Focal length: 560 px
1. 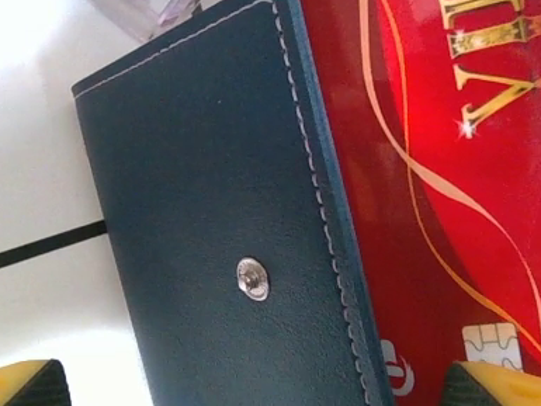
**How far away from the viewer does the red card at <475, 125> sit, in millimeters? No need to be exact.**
89 mm.

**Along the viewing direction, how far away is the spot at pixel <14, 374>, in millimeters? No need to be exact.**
Somewhere near 83 mm.

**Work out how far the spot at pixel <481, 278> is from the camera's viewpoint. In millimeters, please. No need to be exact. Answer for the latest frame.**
92 mm from the camera.

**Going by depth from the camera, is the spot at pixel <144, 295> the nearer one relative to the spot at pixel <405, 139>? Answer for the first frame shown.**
nope

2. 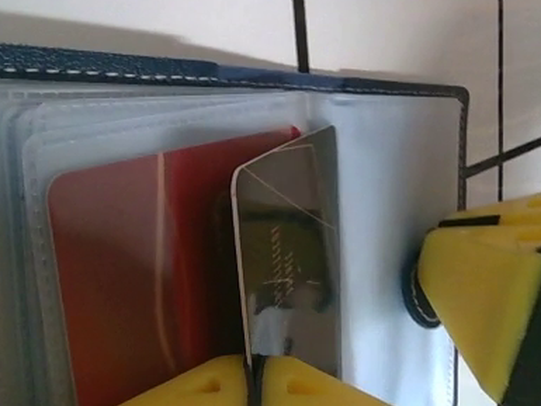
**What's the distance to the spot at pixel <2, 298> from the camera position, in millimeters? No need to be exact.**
It's 76 mm away.

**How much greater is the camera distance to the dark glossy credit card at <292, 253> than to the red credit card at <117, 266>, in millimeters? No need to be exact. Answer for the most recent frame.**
The dark glossy credit card at <292, 253> is 24 mm farther back.

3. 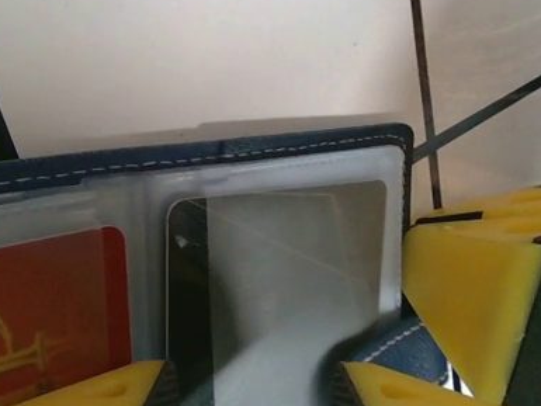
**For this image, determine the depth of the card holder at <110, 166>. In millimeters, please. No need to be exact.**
I'd say 86 mm.

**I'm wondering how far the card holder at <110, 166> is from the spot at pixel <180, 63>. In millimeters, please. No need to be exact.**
Around 23 mm.

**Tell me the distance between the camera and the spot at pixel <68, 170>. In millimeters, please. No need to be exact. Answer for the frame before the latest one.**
Somewhere near 80 mm.

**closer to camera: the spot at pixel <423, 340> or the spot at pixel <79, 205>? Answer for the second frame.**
The spot at pixel <79, 205> is nearer the lens.

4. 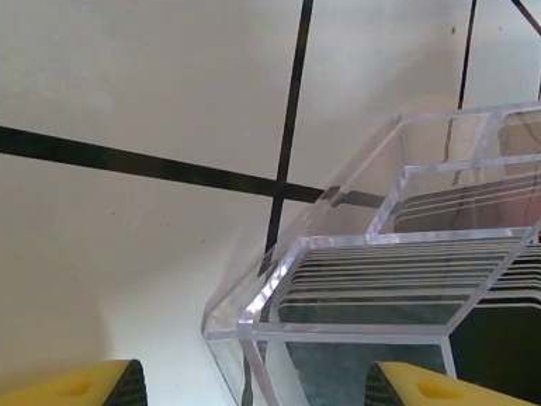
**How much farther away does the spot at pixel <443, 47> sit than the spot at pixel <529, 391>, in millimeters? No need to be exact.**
by 84 mm

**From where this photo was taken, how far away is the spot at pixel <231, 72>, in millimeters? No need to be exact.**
116 mm from the camera.

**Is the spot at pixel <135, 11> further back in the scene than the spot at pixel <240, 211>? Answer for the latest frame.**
nope

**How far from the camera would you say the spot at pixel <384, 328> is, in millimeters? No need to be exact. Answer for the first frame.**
Maybe 97 mm.

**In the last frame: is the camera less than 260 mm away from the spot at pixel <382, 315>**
yep

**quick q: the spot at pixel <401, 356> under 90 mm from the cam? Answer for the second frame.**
nope

